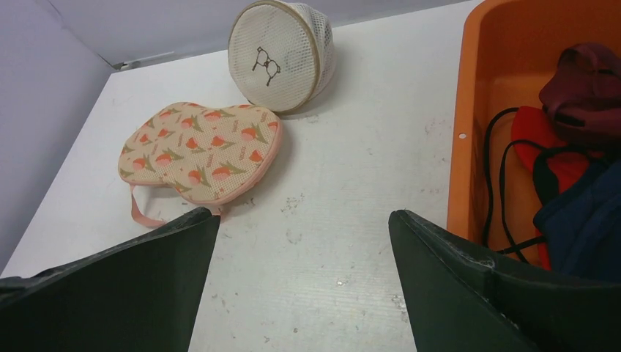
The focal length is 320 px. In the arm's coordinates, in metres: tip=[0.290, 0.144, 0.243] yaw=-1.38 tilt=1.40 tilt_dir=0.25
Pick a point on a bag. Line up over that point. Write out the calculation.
Bag: at (281, 47)
Spot straight below the gripper: (385, 294)
Offset right in the picture ~ -0.092 m
Offset up in the picture ~ 0.328 m
Picture right, in the arm's axes = (cos(yaw), sin(yaw)) = (cos(-1.38), sin(-1.38)) = (0.190, -0.982)
Picture up, in the arm's axes = (-sin(yaw), cos(yaw)) = (0.982, 0.190)
Move = offset right * picture right + offset up * picture up = -0.092 * (0.190, -0.982) + 0.328 * (0.982, 0.190) = (0.305, 0.153) m
Target = tip + move = (0.290, 0.144) + (0.305, 0.153) = (0.595, 0.297) m
Length of the move = sqrt(0.305**2 + 0.153**2) = 0.341 m
Lined up to begin with (within 0.02 m)? 0.341 >= 0.02, so no
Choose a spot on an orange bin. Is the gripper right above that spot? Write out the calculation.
Orange bin: at (518, 31)
Spot straight below the gripper: (385, 294)
Offset right in the picture ~ 0.194 m
Offset up in the picture ~ 0.260 m
Picture right, in the arm's axes = (cos(yaw), sin(yaw)) = (cos(-1.38), sin(-1.38)) = (0.190, -0.982)
Picture up, in the arm's axes = (-sin(yaw), cos(yaw)) = (0.982, 0.190)
Move = offset right * picture right + offset up * picture up = 0.194 * (0.190, -0.982) + 0.260 * (0.982, 0.190) = (0.292, -0.141) m
Target = tip + move = (0.290, 0.144) + (0.292, -0.141) = (0.582, 0.003) m
Length of the move = sqrt(0.292**2 + (-0.141)**2) = 0.324 m
Lined up (within 0.02 m)? 0.324 >= 0.02, so no
